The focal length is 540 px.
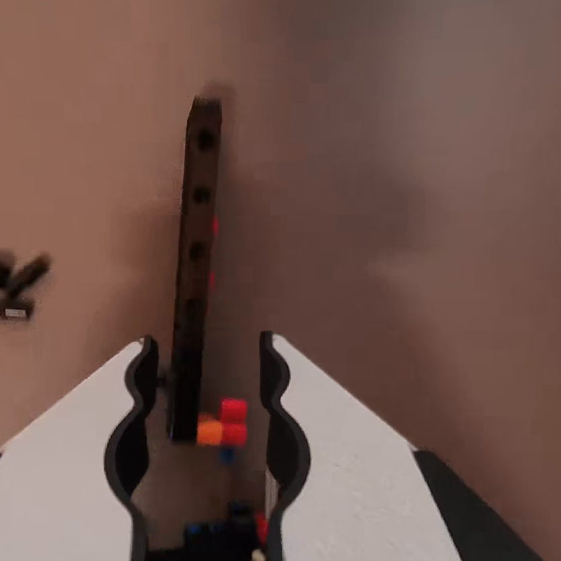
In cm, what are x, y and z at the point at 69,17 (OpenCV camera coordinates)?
(-6.8, -7.8, 18.3)

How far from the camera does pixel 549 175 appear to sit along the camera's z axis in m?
0.227

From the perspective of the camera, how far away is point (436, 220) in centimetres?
21.4

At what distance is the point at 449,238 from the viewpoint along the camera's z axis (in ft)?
0.704

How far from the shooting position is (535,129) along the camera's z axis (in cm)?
22.6

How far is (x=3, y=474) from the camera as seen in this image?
0.257ft

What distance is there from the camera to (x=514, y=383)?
219 millimetres

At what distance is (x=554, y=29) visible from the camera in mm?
230

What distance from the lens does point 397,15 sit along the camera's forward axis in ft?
0.701

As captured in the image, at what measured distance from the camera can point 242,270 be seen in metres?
0.192
